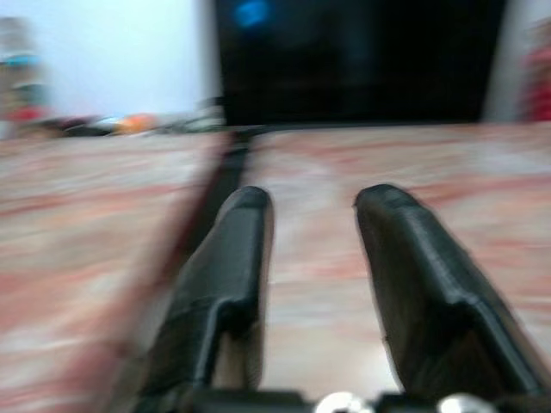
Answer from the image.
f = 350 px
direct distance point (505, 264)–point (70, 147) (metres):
1.039
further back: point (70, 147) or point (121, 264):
point (70, 147)
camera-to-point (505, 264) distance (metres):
0.337
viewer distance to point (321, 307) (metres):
0.300
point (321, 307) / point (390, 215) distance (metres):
0.240
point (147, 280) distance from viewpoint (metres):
0.367
